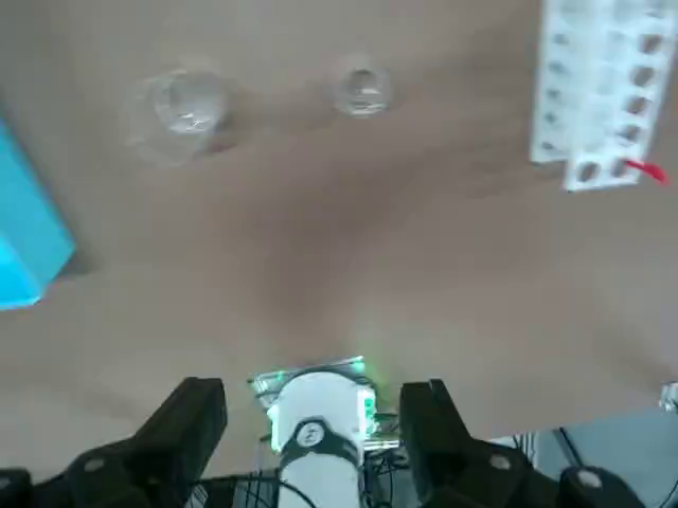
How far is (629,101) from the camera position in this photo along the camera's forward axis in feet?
1.247

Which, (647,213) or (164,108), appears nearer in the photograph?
(164,108)

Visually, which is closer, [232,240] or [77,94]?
[77,94]

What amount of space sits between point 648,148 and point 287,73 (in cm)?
45.1

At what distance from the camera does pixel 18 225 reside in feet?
1.515

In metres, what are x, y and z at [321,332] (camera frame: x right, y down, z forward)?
(-0.033, 0.117, 0.646)

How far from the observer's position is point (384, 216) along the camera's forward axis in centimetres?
54.3

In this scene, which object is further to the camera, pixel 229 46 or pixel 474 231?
pixel 474 231

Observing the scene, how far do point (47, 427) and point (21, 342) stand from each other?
0.211 meters

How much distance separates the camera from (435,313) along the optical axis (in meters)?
0.634

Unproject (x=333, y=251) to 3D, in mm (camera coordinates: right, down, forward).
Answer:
(-13, -10, 569)

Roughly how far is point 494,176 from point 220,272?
39.1cm

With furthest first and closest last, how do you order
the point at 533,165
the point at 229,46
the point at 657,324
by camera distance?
the point at 657,324 → the point at 533,165 → the point at 229,46

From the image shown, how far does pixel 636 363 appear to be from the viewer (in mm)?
707

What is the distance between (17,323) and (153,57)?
0.466 m

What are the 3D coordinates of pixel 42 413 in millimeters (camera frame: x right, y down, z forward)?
(-534, 277, 725)

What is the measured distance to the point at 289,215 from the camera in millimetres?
539

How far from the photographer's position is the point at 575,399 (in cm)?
75.1

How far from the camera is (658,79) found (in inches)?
14.60

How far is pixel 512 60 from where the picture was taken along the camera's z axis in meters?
0.449

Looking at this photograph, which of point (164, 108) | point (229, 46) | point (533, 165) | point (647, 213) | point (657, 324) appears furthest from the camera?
point (657, 324)

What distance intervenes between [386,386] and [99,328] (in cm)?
47.4

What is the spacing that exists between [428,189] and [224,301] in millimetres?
333
